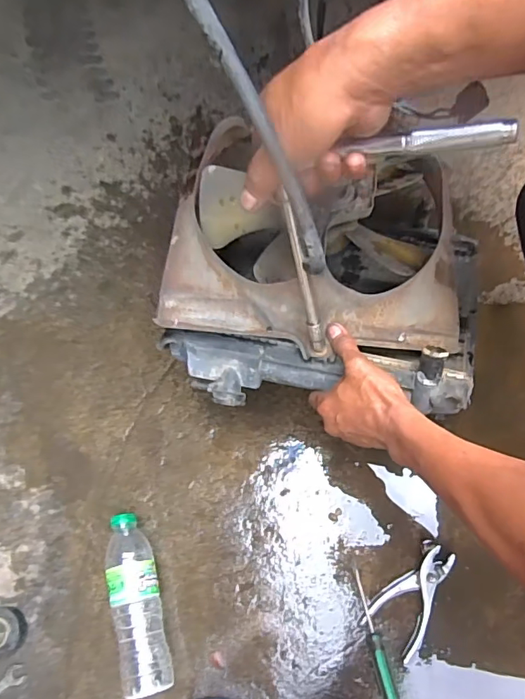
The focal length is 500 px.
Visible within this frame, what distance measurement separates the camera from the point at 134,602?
58.3cm

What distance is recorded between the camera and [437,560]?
1.905 feet

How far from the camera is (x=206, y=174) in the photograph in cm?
61.3

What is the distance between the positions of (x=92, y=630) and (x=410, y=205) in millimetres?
722

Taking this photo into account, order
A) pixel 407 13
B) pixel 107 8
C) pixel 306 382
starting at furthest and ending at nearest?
1. pixel 107 8
2. pixel 306 382
3. pixel 407 13

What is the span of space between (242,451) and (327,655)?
290mm

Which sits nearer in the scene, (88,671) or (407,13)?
(407,13)

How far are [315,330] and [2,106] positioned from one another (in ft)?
2.518

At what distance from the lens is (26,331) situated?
81.7 cm

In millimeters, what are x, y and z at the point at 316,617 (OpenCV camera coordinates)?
(70, 347, 583)

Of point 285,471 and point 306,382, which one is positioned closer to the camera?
point 306,382

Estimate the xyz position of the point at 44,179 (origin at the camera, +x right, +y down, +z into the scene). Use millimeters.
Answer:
(-335, -249, 922)

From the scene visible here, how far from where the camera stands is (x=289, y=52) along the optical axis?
98.2 centimetres

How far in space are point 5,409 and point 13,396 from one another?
0.021 meters

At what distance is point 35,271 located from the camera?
86.1cm

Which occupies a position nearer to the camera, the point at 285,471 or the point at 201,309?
the point at 201,309

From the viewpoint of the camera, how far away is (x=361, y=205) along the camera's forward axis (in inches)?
21.74

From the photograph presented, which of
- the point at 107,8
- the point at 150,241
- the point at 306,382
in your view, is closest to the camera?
the point at 306,382

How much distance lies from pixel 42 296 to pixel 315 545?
558 millimetres

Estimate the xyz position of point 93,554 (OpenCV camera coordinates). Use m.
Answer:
(-0.222, 0.284, 0.664)

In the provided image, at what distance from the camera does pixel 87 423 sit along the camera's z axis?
0.742 m

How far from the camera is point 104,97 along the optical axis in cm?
98.3

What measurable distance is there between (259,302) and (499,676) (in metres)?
0.523
